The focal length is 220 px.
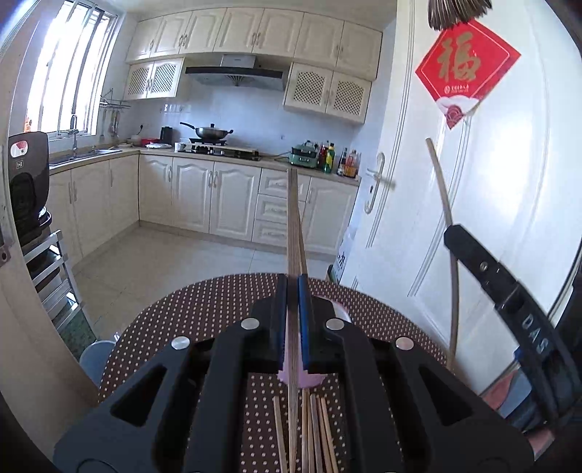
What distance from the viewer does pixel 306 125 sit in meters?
2.051

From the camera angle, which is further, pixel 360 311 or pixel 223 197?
pixel 223 197

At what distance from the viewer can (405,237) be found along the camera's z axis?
63.4cm

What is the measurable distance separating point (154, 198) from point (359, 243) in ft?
5.910

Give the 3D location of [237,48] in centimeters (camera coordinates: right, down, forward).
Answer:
(-47.9, -152.1, 145.5)

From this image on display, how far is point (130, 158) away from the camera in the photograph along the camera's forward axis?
59.14 inches

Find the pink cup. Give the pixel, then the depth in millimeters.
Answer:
(311, 380), 240 millimeters

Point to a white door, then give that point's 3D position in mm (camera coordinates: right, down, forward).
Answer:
[473, 218], at (398, -15, 382)

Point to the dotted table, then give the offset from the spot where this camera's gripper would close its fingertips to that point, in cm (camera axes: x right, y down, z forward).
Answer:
(189, 320), offset (-16.6, 11.8, 18.2)

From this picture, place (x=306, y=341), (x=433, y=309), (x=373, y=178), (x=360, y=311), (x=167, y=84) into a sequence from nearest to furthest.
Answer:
(x=306, y=341)
(x=360, y=311)
(x=433, y=309)
(x=373, y=178)
(x=167, y=84)

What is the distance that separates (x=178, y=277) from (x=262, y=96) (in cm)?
177.5

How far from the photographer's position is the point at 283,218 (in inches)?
73.51

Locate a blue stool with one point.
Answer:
(96, 358)

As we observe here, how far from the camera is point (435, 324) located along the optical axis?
44.0cm

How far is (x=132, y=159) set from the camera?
154.0 cm

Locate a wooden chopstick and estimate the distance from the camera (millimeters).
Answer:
(293,218), 149 millimeters

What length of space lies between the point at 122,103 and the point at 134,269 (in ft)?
5.892

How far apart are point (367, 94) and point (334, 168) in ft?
2.550

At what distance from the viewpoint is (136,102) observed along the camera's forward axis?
1814 mm

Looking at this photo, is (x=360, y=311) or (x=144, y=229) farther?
(x=144, y=229)

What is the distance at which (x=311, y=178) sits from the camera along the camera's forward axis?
174.1 cm

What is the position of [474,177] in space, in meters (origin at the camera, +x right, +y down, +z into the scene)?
(0.410, -0.108, 0.380)
